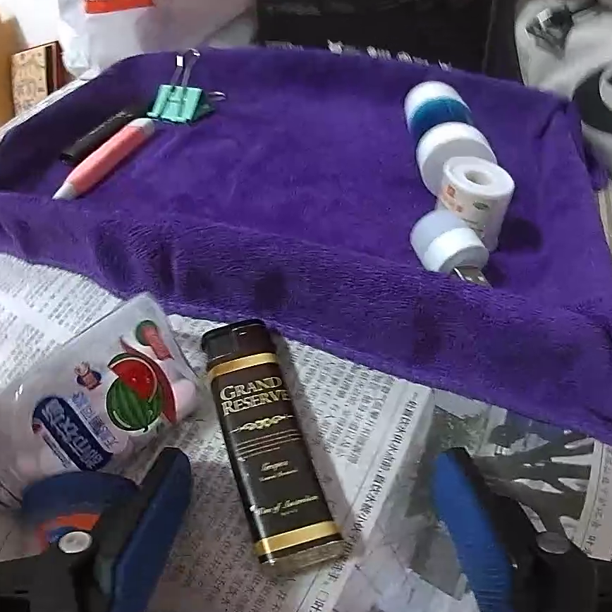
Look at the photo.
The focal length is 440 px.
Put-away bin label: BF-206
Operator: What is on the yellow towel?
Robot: The towel is purple, not yellow, and it holds a binder clip, a pen-like item and some white items, among other things.
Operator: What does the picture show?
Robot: A gripper's view of a table covered in newspaper, with a dark bottle, a clear container with a fruit label, and a purple cloth holding several small items.
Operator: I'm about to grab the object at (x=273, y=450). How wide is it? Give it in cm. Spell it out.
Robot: Two centimetres.
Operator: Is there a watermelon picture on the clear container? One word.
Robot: Yes
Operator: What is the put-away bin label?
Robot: The put-away bin label is BF-206.
